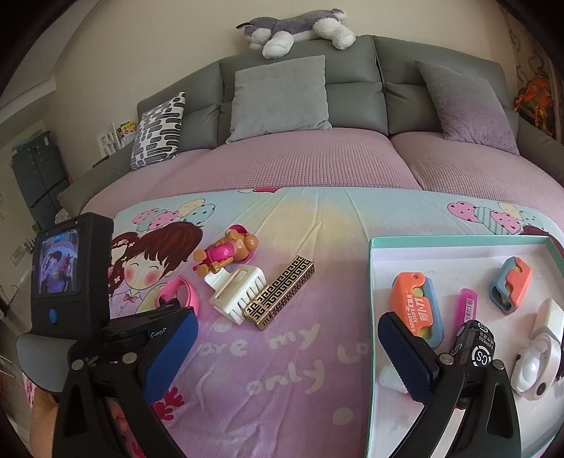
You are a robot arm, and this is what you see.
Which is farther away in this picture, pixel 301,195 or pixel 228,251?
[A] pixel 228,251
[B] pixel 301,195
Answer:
[B] pixel 301,195
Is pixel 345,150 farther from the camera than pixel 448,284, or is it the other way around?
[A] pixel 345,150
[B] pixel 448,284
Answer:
[A] pixel 345,150
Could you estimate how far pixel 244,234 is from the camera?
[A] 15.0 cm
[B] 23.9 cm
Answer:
[B] 23.9 cm
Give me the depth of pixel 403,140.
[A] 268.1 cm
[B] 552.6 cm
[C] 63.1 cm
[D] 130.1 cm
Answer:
[C] 63.1 cm
